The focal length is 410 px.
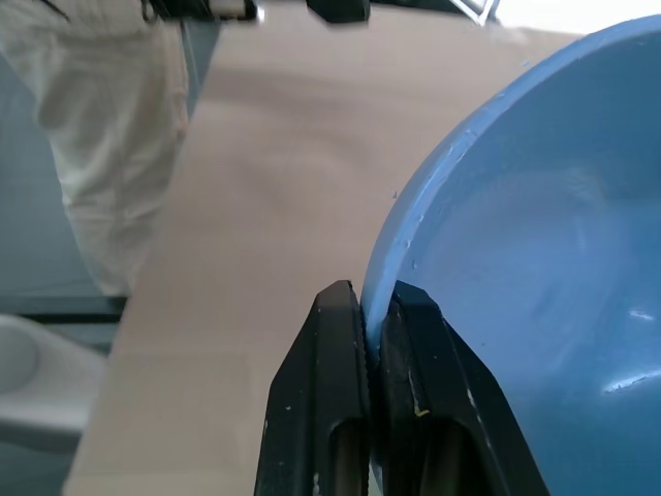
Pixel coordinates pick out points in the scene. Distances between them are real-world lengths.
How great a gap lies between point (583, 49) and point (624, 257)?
86 millimetres

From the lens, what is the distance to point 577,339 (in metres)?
0.134

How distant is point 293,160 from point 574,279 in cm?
23.3

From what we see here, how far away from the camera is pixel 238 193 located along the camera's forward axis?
0.955ft

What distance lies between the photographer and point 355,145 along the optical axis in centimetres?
34.1

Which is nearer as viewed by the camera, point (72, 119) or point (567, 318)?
point (567, 318)

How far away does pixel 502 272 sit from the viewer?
0.400 ft

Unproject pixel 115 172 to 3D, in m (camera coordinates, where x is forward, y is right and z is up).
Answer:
(0.709, -0.369, 0.133)

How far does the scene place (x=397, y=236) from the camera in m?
0.072

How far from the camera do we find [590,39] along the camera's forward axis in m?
0.071

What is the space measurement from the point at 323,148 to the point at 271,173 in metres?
0.054

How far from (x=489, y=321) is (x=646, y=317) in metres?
0.056

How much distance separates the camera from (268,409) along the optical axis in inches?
2.41

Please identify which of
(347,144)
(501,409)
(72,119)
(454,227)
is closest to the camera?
(501,409)

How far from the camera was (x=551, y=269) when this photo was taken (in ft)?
0.409

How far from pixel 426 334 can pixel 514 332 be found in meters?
0.076

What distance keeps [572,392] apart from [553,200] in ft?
0.223

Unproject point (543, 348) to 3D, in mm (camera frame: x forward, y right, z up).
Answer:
(134, 72, -33)

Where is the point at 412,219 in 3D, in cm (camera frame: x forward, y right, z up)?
(7.2, 1.5, 0.5)

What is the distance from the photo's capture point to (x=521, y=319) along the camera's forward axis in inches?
5.07

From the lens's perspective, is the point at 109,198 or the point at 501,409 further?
the point at 109,198

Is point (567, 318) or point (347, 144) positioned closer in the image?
point (567, 318)

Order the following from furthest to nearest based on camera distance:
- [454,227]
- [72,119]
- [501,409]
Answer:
[72,119], [454,227], [501,409]
